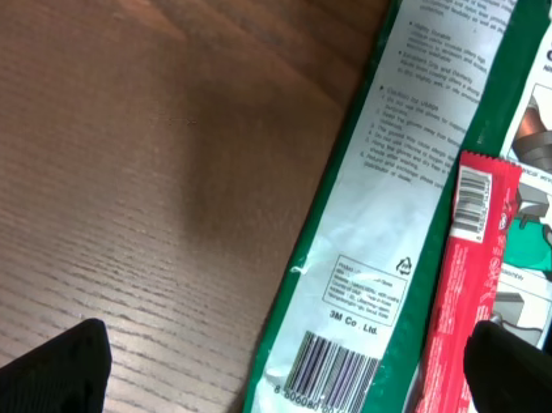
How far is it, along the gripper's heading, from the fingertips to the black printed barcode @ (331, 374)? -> Approx. 0.065 meters.
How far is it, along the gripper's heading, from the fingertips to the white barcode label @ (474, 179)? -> Approx. 0.107 meters.
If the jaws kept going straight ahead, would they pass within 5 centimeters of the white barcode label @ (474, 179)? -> no
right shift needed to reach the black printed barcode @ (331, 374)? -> yes
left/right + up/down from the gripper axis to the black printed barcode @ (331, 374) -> Right: 0.022 meters / down: 0.085 meters.
